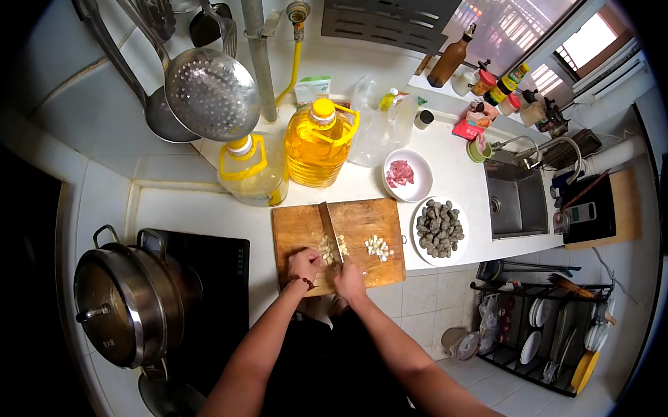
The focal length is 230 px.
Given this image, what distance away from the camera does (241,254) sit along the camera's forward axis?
645 mm

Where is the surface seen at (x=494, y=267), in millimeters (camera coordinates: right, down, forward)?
(1296, 483, 1453)

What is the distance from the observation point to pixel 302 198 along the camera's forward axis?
0.706 meters

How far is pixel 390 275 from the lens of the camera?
0.682 m

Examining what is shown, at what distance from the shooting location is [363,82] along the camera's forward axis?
0.634 metres

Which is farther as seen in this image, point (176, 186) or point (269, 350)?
point (176, 186)

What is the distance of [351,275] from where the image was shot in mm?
541

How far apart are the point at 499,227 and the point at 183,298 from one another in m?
1.430

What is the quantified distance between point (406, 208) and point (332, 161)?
33.2 centimetres

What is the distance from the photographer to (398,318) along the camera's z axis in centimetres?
144.7

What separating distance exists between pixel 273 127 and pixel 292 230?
0.362 m

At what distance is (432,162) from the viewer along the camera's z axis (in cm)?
79.4

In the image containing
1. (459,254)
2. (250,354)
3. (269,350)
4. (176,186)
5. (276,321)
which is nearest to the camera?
(250,354)

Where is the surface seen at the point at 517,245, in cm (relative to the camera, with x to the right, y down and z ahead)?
(85.5, 17.5, 78.7)

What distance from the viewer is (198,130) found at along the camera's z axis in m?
0.226

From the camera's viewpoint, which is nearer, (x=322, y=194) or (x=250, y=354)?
(x=250, y=354)

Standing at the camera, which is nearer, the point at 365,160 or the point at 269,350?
the point at 269,350

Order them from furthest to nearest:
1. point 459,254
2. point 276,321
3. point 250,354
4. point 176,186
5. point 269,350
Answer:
point 459,254 → point 176,186 → point 276,321 → point 269,350 → point 250,354

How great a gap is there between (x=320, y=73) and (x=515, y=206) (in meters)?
1.319

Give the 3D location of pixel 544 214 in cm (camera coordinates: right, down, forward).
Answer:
(119.5, 3.9, 86.5)

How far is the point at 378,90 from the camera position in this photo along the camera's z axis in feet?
2.273

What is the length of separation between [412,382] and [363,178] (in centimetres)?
61.2

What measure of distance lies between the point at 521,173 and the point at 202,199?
1.630 m
